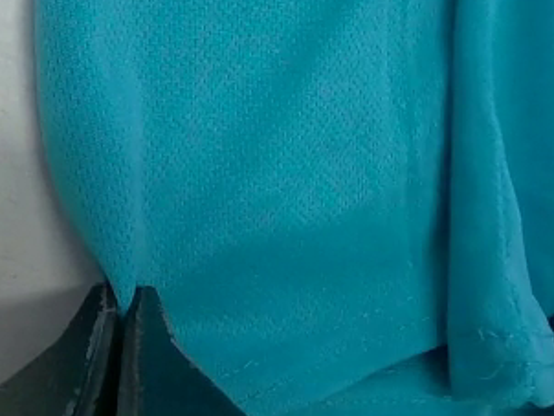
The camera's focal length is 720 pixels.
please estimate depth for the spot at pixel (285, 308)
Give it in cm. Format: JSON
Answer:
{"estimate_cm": 17.3}
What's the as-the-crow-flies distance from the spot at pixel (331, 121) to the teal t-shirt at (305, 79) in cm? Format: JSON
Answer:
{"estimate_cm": 1.2}
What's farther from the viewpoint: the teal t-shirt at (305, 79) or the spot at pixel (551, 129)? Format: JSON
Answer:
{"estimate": "spot at pixel (551, 129)"}
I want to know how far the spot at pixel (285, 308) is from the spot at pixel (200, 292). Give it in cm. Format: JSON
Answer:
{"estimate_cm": 2.5}
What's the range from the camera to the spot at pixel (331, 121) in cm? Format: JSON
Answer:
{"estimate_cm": 17.2}
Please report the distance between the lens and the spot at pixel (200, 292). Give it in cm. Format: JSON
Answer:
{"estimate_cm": 15.8}
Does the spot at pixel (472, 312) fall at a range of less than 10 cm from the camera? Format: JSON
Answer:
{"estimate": false}
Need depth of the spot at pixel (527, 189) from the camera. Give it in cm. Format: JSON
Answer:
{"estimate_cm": 22.4}
